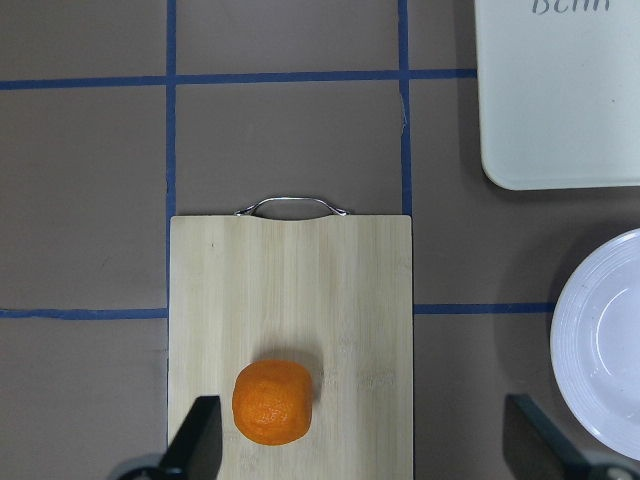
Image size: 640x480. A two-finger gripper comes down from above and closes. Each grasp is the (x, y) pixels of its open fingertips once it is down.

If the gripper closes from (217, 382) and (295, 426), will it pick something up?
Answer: No

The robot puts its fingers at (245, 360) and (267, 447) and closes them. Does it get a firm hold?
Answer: Yes

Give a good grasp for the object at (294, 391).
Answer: [[224, 400], [322, 402]]

